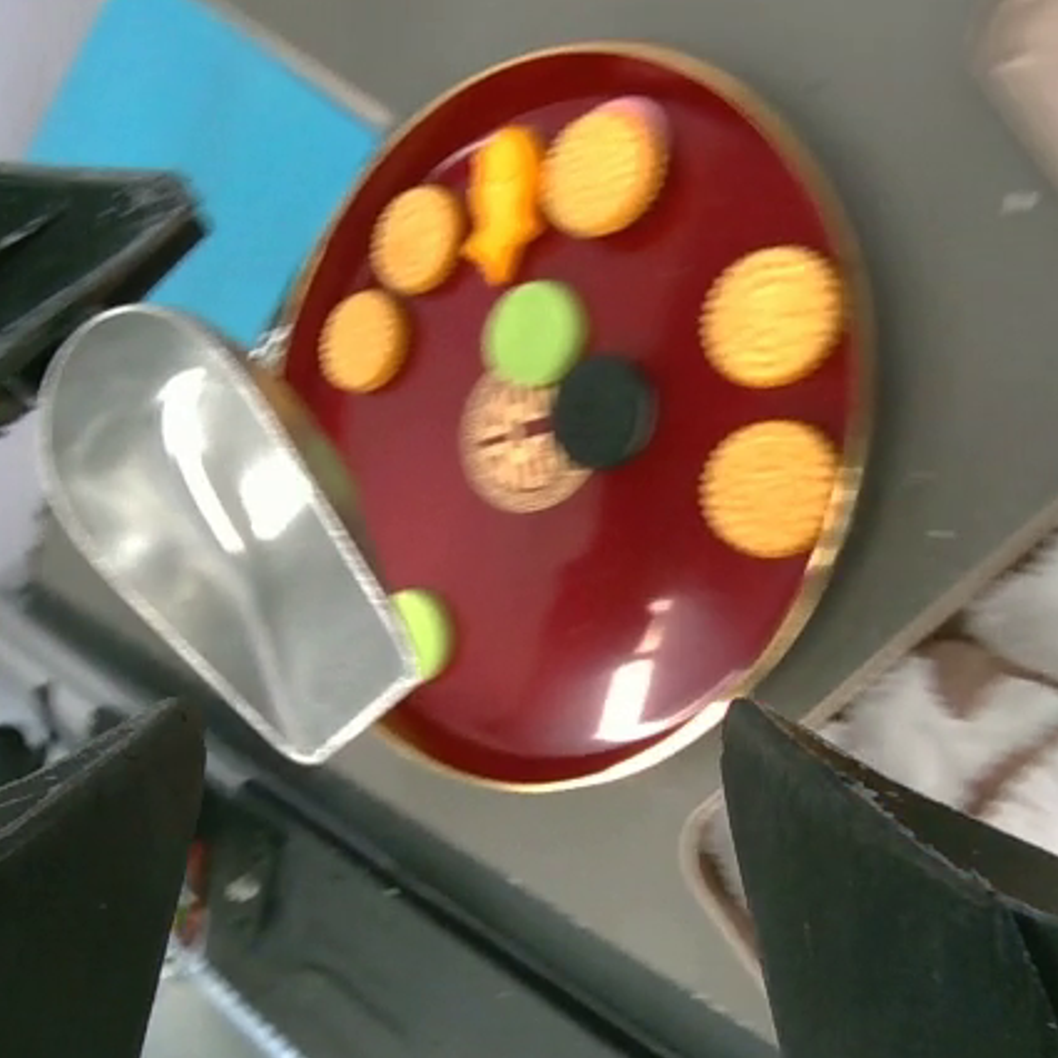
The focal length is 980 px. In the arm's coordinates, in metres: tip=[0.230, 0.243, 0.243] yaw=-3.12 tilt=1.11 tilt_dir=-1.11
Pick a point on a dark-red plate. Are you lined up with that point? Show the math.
Dark-red plate: pixel (611, 628)
Spot straight below the gripper: (890, 693)
Gap right in the image ~ -0.115 m
Gap up in the image ~ 0.022 m
Image right, in the arm's axes = (cos(yaw), sin(yaw)) = (cos(-3.12), sin(-3.12)) = (-1.000, -0.022)
Image up, in the arm's axes = (-sin(yaw), cos(yaw)) = (0.022, -1.000)
Move = gap right * image right + gap up * image up = -0.115 * (-1.000, -0.022) + 0.022 * (0.022, -1.000) = (0.115, -0.019) m
Target = tip + move = (0.230, 0.243) + (0.115, -0.019) = (0.345, 0.224) m
Distance to move = sqrt(0.115**2 + (-0.019)**2) = 0.117 m
Lined up (within 0.02 m)? 0.117 >= 0.02, so no
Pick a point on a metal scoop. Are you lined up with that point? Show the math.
Metal scoop: pixel (195, 486)
Spot straight below the gripper: (890, 693)
Gap right in the image ~ -0.154 m
Gap up in the image ~ 0.060 m
Image right, in the arm's axes = (cos(yaw), sin(yaw)) = (cos(-3.12), sin(-3.12)) = (-1.000, -0.022)
Image up, in the arm's axes = (-sin(yaw), cos(yaw)) = (0.022, -1.000)
Move = gap right * image right + gap up * image up = -0.154 * (-1.000, -0.022) + 0.060 * (0.022, -1.000) = (0.155, -0.057) m
Target = tip + move = (0.230, 0.243) + (0.155, -0.057) = (0.385, 0.186) m
Distance to move = sqrt(0.155**2 + (-0.057)**2) = 0.165 m
Lined up (within 0.02 m)? 0.165 >= 0.02, so no
